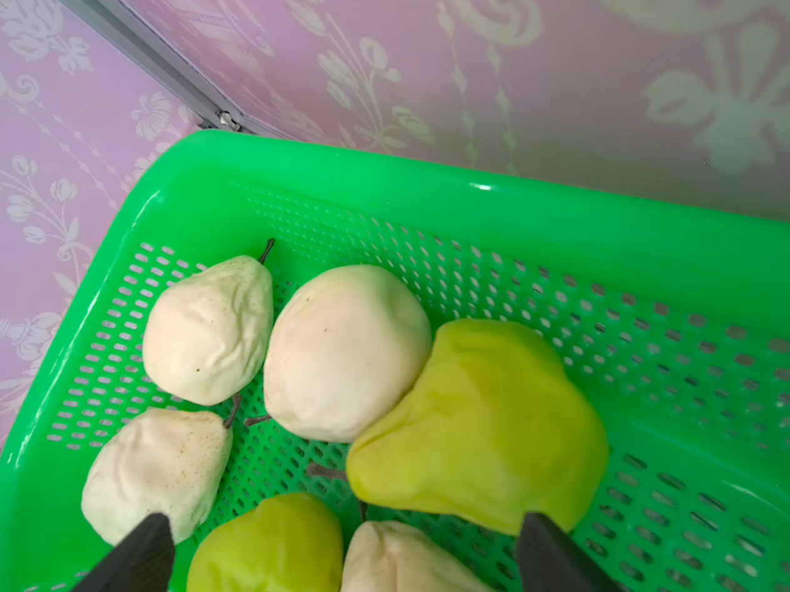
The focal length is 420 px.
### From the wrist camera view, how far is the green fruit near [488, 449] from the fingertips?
about 5.4 centimeters

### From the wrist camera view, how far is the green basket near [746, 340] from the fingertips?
about 10.1 centimeters

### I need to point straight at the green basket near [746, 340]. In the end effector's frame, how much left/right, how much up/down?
right 9.2 centimeters, then up 3.7 centimeters

